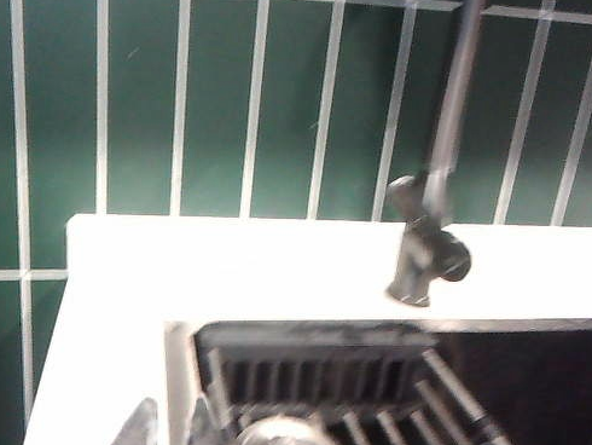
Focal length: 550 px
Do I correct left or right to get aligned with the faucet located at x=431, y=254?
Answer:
right
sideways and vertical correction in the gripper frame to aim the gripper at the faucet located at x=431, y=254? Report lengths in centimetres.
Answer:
right: 19cm / down: 20cm
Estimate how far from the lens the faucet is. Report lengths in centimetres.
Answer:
approx. 49cm
